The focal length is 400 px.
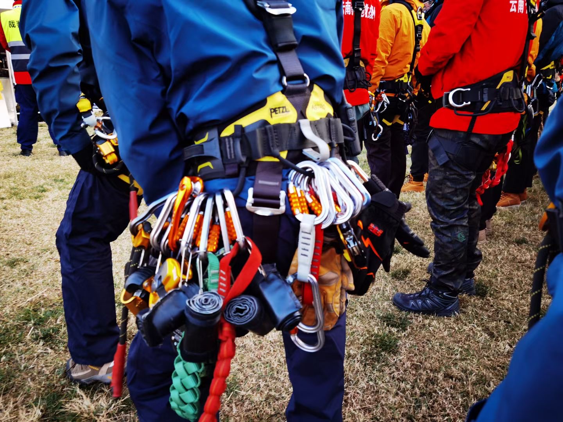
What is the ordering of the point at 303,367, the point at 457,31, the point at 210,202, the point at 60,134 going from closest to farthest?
the point at 210,202
the point at 303,367
the point at 60,134
the point at 457,31

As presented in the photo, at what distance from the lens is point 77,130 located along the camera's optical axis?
196 cm

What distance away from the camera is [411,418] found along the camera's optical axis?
217 centimetres

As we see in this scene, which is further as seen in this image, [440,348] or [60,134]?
[440,348]

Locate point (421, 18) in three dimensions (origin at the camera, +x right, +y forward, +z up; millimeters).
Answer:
(1624, 4609, 2227)

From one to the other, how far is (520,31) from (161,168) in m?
2.33

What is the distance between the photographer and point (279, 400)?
2279 mm

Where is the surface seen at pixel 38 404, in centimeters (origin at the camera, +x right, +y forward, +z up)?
(-136, 222, -108)

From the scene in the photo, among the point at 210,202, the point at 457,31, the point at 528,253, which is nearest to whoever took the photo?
the point at 210,202

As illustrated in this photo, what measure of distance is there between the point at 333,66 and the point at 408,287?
2530mm

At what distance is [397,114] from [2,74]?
11193 millimetres

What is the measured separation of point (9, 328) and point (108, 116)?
5.84 feet

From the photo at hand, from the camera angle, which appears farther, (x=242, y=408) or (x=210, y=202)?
(x=242, y=408)

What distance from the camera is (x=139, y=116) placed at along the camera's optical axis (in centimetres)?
123

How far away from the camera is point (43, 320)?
9.48 feet

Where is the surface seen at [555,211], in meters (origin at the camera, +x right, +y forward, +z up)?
(0.46, 0.67, 0.00)

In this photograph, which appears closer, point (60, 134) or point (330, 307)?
point (330, 307)

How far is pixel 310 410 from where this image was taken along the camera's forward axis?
1469 mm

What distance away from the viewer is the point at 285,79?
1.21 meters

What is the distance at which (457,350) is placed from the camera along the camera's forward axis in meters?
2.63

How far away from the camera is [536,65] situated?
398 centimetres

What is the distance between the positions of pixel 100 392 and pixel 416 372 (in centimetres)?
190

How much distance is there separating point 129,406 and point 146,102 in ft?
5.89
